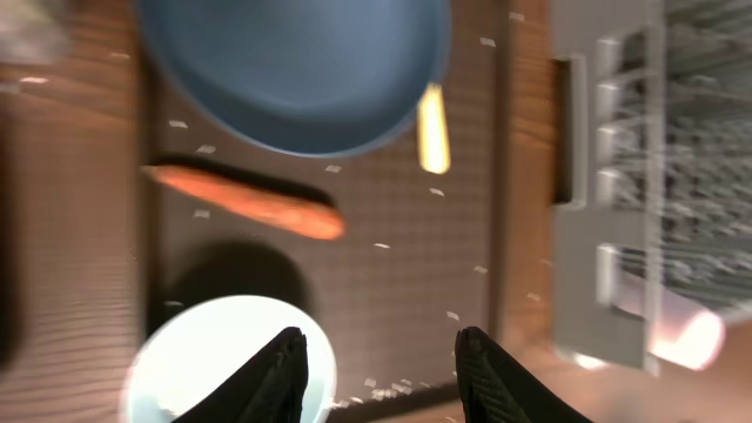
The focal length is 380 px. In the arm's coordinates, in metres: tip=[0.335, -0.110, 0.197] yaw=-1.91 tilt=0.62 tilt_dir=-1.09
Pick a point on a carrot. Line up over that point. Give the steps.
Carrot: pixel (286, 212)
Going straight down, the gripper lands at: (257, 253)
Gap right in the image ≈ 0.016 m
Gap up in the image ≈ 0.030 m
Image right, in the arm's axes = (cos(yaw), sin(yaw)) = (cos(-1.91), sin(-1.91)) = (-0.333, -0.943)
Image up, in the arm's axes = (-sin(yaw), cos(yaw)) = (0.943, -0.333)
Move = gap right × image right + gap up × image up = 0.016 × (-0.333, -0.943) + 0.030 × (0.943, -0.333) = (0.023, -0.025) m
Target = tip + move = (0.335, -0.110) + (0.023, -0.025) = (0.358, -0.135) m
Distance to move = √(0.023² + (-0.025)²) = 0.034 m
Lined up before moving (within 0.02 m)? 0.034 ≥ 0.02, so no
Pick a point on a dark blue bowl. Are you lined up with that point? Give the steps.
Dark blue bowl: pixel (309, 72)
Going straight down, the gripper lands at: (257, 253)
Gap right in the image ≈ 0.038 m
Gap up in the image ≈ 0.135 m
Image right, in the arm's axes = (cos(yaw), sin(yaw)) = (cos(-1.91), sin(-1.91)) = (-0.333, -0.943)
Image up, in the arm's axes = (-sin(yaw), cos(yaw)) = (0.943, -0.333)
Move = gap right × image right + gap up × image up = 0.038 × (-0.333, -0.943) + 0.135 × (0.943, -0.333) = (0.115, -0.081) m
Target = tip + move = (0.335, -0.110) + (0.115, -0.081) = (0.450, -0.191) m
Distance to move = √(0.115² + (-0.081)²) = 0.141 m
Lined up (within 0.02 m)? 0.141 ≥ 0.02, so no
